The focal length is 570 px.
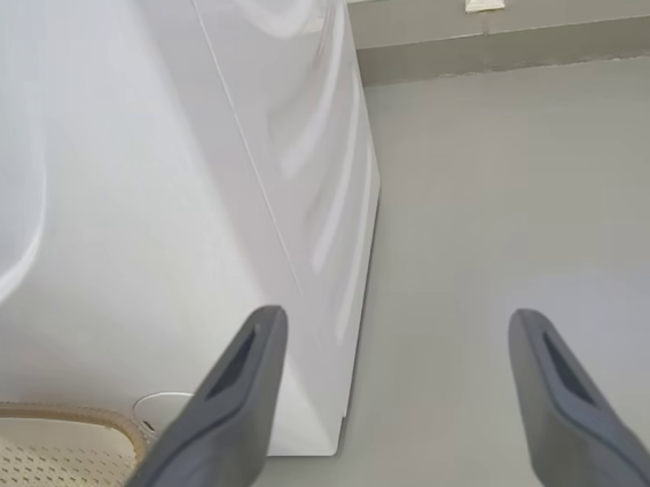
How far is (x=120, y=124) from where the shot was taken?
9.84 inches

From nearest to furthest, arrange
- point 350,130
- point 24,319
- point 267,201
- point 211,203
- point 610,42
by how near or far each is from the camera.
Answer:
point 211,203, point 267,201, point 24,319, point 350,130, point 610,42

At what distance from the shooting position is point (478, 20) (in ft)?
2.610

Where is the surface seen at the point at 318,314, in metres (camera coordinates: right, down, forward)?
(-0.004, 0.051, 0.412)

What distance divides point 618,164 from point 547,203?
4.00 inches

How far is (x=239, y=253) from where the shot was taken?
0.969 feet

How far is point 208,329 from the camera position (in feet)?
1.134

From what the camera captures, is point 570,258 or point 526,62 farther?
point 526,62

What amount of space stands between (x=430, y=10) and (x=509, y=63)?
15.5cm

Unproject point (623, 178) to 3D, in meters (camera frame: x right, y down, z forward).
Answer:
(0.328, -0.072, 0.591)

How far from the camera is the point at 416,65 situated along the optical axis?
806 millimetres

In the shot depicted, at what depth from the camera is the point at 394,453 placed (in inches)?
17.53

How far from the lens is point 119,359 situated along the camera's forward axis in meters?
0.390

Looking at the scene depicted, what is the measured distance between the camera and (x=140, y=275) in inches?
12.65

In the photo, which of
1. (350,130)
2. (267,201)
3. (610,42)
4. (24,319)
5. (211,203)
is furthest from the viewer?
(610,42)

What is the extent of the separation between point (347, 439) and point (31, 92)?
34.4 cm

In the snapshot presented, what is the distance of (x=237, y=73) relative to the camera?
0.293 meters

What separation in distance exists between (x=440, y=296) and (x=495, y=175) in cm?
18.8

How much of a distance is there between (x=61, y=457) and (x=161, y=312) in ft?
0.671

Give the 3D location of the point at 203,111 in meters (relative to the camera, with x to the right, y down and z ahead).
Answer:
(-0.054, -0.059, 0.259)

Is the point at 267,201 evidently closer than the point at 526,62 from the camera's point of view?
Yes

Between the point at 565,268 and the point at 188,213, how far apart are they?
15.27 inches
